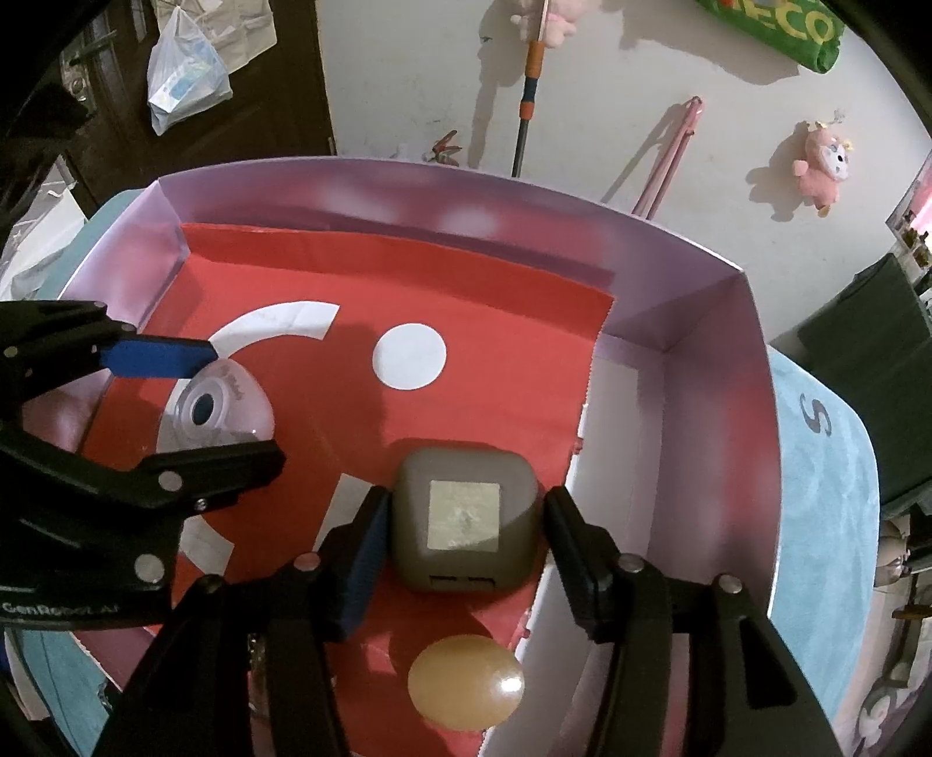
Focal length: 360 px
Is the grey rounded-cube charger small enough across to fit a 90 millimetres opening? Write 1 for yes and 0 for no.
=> 1
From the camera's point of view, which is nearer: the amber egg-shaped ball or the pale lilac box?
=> The amber egg-shaped ball
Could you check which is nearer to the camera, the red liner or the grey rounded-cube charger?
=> The grey rounded-cube charger
